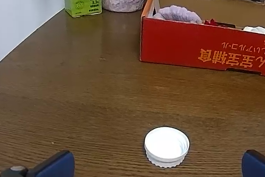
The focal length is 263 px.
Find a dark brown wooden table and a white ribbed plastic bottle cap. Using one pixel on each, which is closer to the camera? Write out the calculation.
Dark brown wooden table: pixel (54, 99), depth ≈ 30.0 cm
White ribbed plastic bottle cap: pixel (167, 147), depth ≈ 22.9 cm
Depths: 22.9 < 30.0
Closer to the camera: white ribbed plastic bottle cap
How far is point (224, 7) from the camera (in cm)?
55.1
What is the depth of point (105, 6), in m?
0.59
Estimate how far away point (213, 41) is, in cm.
36.2
